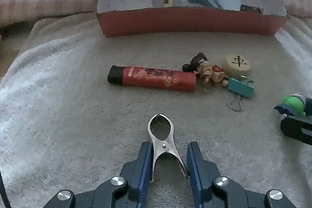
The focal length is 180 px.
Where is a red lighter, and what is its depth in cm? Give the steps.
Pixel: (153, 78)
Endpoints: (108, 74), (195, 82)
Span in pixels = √((195 − 108)² + (82 − 74)²) = 87 px
Actual span ≈ 8.1 cm
Distance = focal length × actual span ÷ span in pixels = 180 × 8.1 ÷ 87 = 16.8 cm
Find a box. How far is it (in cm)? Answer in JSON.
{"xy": [191, 26], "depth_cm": 22.2}
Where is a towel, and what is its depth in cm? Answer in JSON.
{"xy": [62, 109], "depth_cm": 14.7}
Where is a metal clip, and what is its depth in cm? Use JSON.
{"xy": [162, 136], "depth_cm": 13.7}
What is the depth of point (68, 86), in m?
0.165
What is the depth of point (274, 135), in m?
0.140
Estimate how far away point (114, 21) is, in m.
0.193
